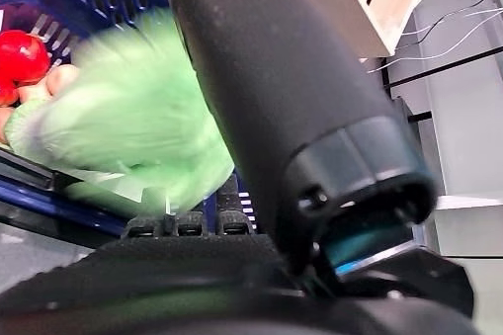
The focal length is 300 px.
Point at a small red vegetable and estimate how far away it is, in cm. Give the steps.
Pixel: (19, 52)
Edges: (8, 78), (30, 35)
Size in pixels = √((30 - 8)² + (78 - 35)²) = 48 px
Physical size ≈ 6.8 cm
Depth = focal length × physical size / size in pixels = 300 × 6.8 / 48 = 42.5 cm
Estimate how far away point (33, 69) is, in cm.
43.1
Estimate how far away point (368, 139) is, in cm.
5.5
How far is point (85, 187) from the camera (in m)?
0.196
